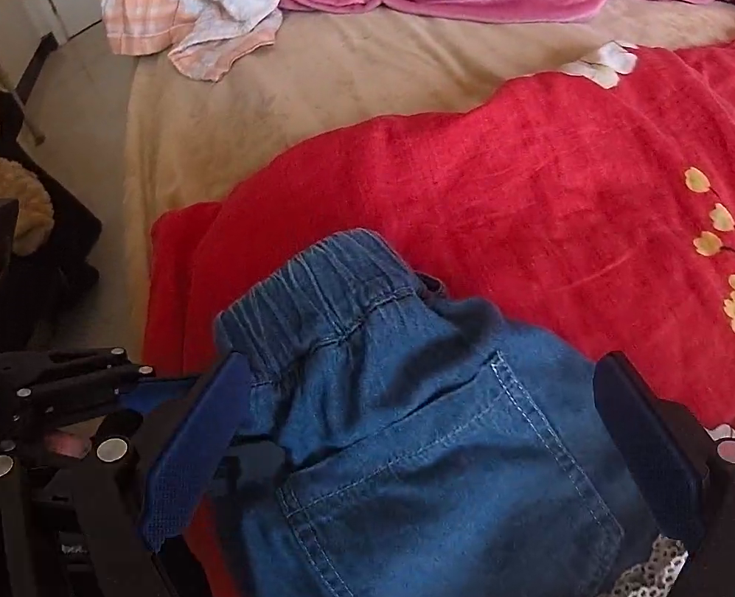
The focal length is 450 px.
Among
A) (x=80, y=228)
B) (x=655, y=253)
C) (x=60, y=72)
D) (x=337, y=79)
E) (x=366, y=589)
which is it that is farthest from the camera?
(x=60, y=72)

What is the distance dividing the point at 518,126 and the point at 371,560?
8.74 inches

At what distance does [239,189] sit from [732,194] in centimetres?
29.8

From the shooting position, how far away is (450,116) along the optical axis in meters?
0.228

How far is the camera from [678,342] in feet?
0.587

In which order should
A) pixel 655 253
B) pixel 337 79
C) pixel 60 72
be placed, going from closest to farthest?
pixel 655 253 → pixel 337 79 → pixel 60 72

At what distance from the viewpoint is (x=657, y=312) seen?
189 millimetres

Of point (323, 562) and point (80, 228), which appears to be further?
point (80, 228)

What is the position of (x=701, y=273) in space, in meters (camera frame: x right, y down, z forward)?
(0.174, -0.007, 0.190)

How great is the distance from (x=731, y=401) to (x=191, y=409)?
0.218m

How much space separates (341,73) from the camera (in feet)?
1.077

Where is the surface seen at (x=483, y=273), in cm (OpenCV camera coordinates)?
(5.5, -1.1, 21.1)

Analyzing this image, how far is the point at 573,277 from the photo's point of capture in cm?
20.5

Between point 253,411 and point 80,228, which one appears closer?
point 253,411

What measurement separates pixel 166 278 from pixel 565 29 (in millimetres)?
377

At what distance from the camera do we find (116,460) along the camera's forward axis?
0.237 ft

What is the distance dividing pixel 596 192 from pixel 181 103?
334mm

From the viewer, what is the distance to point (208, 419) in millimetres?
93

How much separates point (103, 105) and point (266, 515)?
1.779 m

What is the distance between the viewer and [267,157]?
0.283 meters

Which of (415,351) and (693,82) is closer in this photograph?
(415,351)

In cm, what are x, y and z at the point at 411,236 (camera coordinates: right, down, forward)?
(2.2, -3.1, 22.5)

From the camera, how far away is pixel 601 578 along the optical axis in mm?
126
